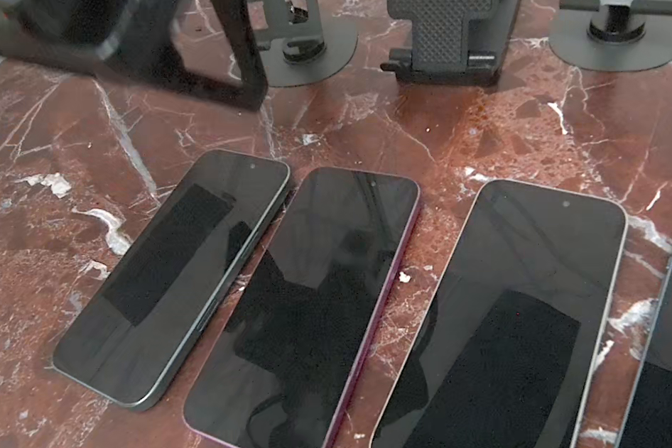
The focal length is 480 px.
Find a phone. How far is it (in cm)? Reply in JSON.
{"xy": [478, 427], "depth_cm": 18.6}
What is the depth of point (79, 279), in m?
0.283
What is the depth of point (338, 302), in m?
0.230
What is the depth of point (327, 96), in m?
0.336
